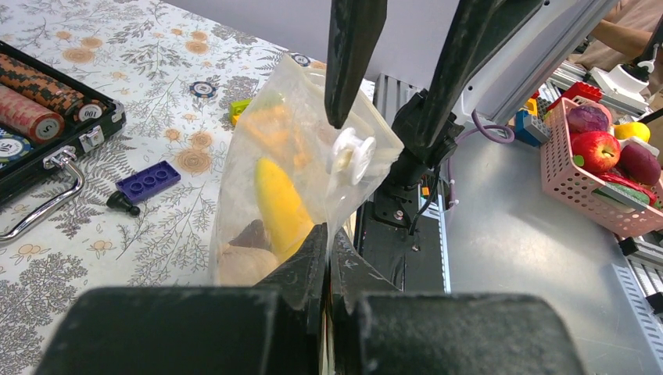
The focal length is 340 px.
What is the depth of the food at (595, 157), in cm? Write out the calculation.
Physical size ~ 7.8 cm
Edges: (595, 131), (595, 173)
Size in pixels = 173 - 131 = 42 px
Distance from the camera = focal length * physical size / size in pixels = 340 * 7.8 / 42 = 63.1 cm
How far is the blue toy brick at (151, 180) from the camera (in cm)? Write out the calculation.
Physical size ~ 6.1 cm
Edges: (125, 193), (174, 170)
Size in pixels = sqrt((174 - 125)**2 + (193 - 170)**2) = 54 px
Distance from the camera = focal length * physical size / size in pixels = 340 * 6.1 / 54 = 38.4 cm
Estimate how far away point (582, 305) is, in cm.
50.7
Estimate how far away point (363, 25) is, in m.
0.10
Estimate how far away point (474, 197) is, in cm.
58.5
